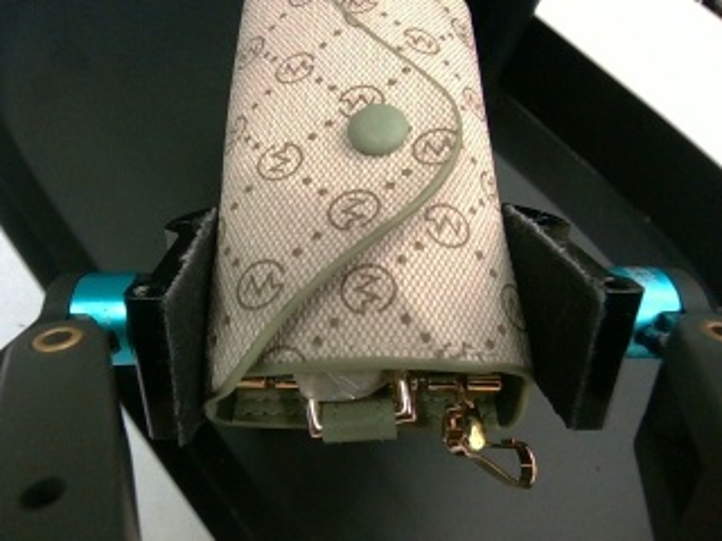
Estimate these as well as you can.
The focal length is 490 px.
> Farther one, the small soft fabric pouch at (357, 215) or point (10, 215)? Reply in plain English.
Comparing the small soft fabric pouch at (357, 215) with point (10, 215), the object at greater depth is point (10, 215).
> need distance the small soft fabric pouch at (357, 215) to point (177, 379)
Use mm. A rough figure will do. Reply in plain English.
The actual distance between the small soft fabric pouch at (357, 215) and point (177, 379) is close to 39 mm.
> Point (696, 59) or point (210, 172), farther from camera? Reply in plain English.
When point (696, 59) and point (210, 172) are compared by camera distance, the farther is point (696, 59).
> Estimate the distance between the camera and point (287, 438). Use mm. A rough figure will do. Reply in plain English.
The picture puts point (287, 438) at a depth of 124 mm.
> What's the depth to point (377, 217)? Use mm. A rough figure will do. Reply in plain English.
In camera coordinates, point (377, 217) has a depth of 83 mm.
> Work out whether point (283, 454) or point (177, 379) is the more distant one. Reply in plain English.
Of the two, point (283, 454) and point (177, 379), the farther is point (283, 454).
> How far apart, point to point, are point (377, 217) and point (10, 215)? Use mm. A rough figure will do. Reply in plain English.
Point (377, 217) and point (10, 215) are 115 mm apart.
